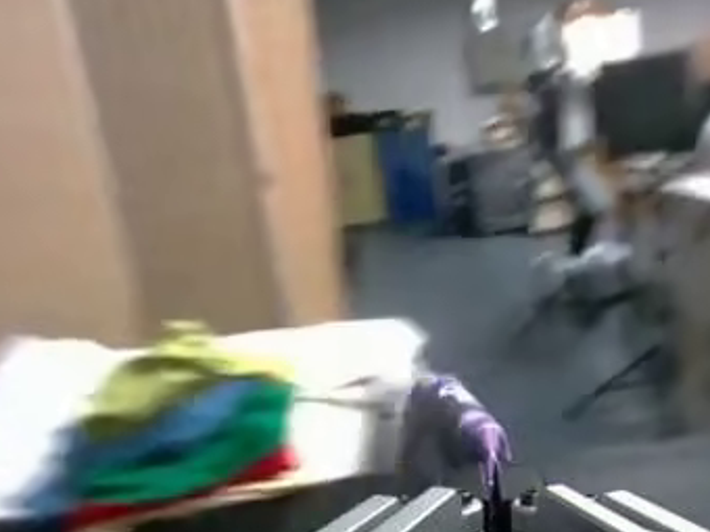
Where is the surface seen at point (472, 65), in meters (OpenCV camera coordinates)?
(1.183, -1.977, 6.837)

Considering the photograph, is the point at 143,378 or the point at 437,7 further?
the point at 437,7

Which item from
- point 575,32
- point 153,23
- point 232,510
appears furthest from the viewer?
point 575,32

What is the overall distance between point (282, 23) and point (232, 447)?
6.074 ft

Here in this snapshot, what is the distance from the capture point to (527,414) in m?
2.528

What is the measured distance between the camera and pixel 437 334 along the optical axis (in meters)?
3.632

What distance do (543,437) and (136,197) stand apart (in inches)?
60.85

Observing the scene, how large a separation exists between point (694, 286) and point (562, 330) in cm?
166.2

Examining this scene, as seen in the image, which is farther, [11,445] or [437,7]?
[437,7]

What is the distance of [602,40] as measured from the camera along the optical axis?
635.5 cm

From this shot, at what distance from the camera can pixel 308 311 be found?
8.528 ft

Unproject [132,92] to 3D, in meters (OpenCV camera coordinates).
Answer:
(-0.635, -0.500, 2.159)

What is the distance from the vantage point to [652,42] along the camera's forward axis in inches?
250.27

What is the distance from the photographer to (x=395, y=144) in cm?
725.3

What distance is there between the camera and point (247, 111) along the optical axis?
2105 millimetres

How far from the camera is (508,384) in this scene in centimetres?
282.8

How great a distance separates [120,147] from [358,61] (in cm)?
529.0
